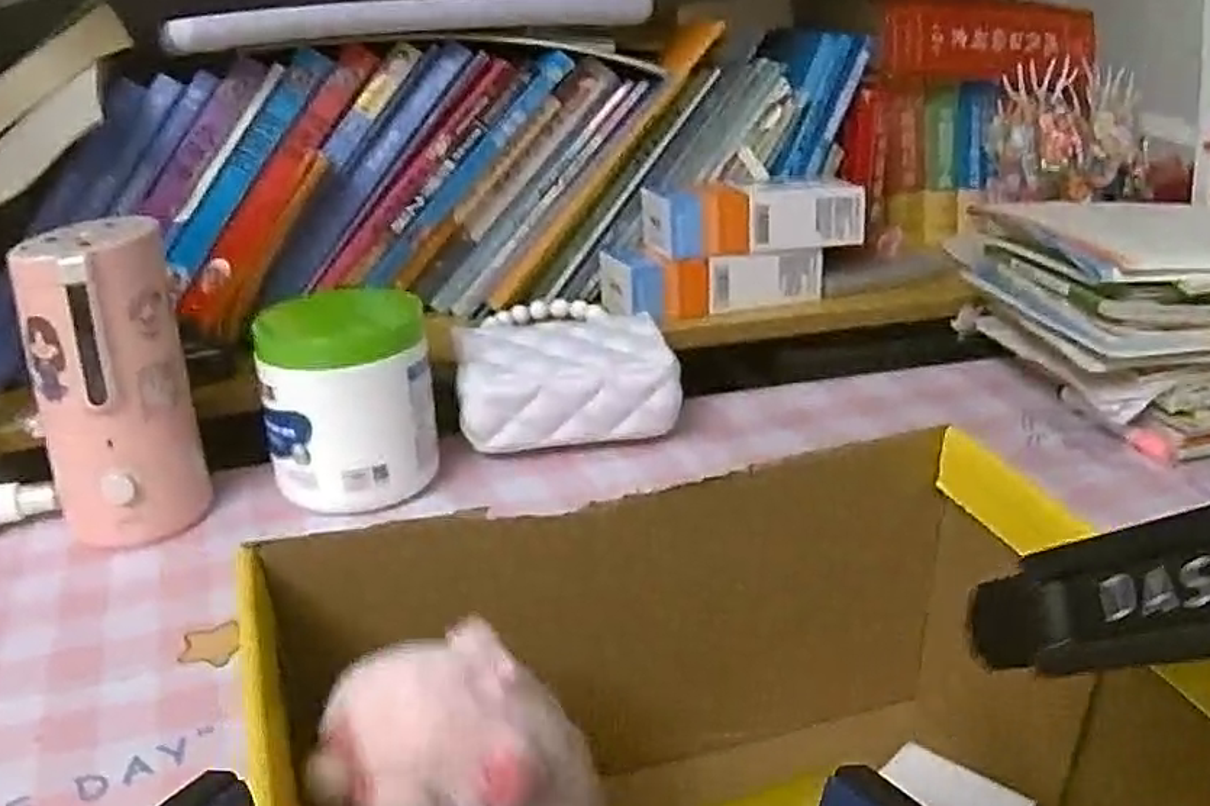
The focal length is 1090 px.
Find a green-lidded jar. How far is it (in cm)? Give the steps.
Position in the image: (347, 402)
Endpoints: (263, 412), (432, 391)
Size in the image = √((432 − 263)² + (412 − 391)²) = 170 px
Actual size ≈ 8.9 cm
Distance = focal length × actual size / size in the image = 1090 × 8.9 / 170 = 57.1 cm
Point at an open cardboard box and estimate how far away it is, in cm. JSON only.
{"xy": [655, 510], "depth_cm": 33.3}
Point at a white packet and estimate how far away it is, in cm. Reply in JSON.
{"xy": [960, 786], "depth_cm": 32.3}
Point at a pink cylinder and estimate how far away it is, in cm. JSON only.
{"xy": [112, 395], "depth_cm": 50.6}
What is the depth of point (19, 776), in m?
0.39
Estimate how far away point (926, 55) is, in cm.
73.0
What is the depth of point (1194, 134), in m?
0.72
